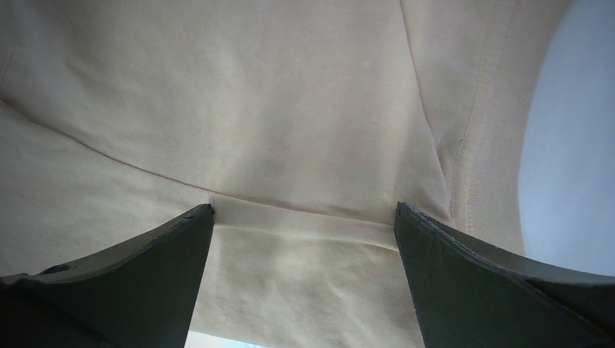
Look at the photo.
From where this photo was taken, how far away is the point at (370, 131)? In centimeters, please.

14.3

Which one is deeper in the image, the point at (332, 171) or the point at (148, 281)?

point at (332, 171)

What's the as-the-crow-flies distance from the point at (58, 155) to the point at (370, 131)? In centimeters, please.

15.2

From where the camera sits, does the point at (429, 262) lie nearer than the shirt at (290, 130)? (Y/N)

Y.

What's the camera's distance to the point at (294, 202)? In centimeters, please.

15.0

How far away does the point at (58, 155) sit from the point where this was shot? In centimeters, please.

15.3

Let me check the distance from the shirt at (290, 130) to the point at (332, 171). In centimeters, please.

2.7

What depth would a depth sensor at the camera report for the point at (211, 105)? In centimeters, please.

14.5

